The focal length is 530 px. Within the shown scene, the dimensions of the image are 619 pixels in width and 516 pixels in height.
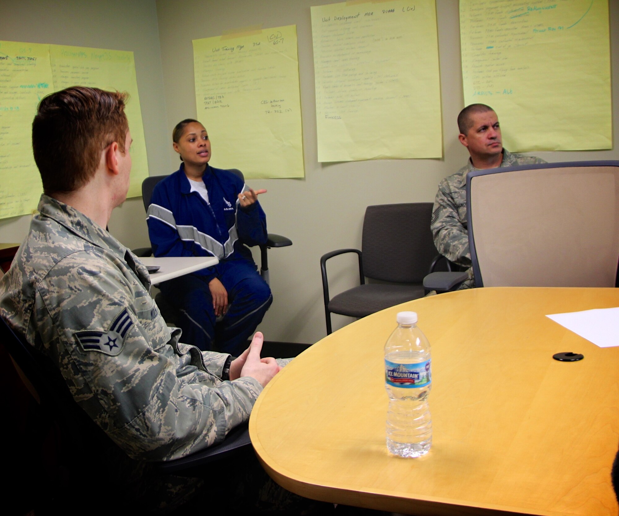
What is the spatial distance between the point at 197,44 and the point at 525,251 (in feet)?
8.52

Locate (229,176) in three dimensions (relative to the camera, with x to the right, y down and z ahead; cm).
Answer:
(-46, -46, 306)

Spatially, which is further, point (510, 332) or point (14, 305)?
point (510, 332)

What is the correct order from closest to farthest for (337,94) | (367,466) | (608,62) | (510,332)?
(367,466) < (510,332) < (608,62) < (337,94)

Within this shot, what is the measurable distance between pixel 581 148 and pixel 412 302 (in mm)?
1747

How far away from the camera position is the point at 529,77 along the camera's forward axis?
280cm

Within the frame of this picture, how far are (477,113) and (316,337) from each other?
5.54 feet

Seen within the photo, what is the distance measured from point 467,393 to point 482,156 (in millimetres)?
2078

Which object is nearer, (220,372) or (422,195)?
(220,372)

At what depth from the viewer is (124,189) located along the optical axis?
1.22 metres

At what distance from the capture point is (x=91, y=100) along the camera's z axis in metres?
1.11

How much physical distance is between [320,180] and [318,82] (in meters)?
0.59

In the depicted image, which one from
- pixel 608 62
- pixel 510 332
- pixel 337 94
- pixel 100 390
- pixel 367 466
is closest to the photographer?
pixel 367 466

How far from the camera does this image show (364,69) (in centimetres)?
312

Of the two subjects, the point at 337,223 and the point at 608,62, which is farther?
the point at 337,223

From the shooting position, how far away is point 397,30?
119 inches

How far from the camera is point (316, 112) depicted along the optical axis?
129 inches

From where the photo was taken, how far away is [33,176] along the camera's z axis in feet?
9.22

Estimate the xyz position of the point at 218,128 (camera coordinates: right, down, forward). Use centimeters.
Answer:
(-60, -86, 355)

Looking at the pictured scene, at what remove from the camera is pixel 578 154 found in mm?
2783

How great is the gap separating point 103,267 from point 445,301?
3.22ft

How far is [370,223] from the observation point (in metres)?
3.15

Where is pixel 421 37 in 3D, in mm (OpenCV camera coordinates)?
(621, -1230, 2979)
